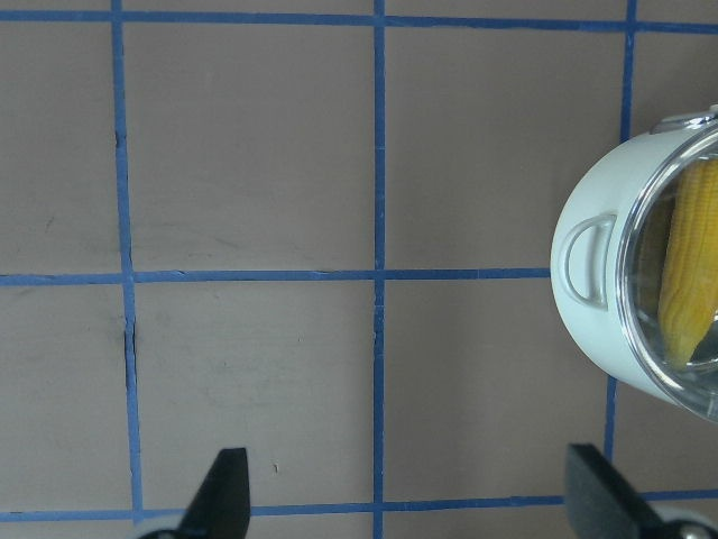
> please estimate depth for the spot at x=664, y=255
About 47.0 centimetres.
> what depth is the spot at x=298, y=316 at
About 50.6 centimetres.
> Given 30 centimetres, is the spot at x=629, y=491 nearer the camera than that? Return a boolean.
True
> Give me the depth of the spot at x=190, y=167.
About 48.6 centimetres.
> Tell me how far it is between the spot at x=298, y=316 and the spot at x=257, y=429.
About 12.1 centimetres.
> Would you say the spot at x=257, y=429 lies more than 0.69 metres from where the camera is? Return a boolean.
False
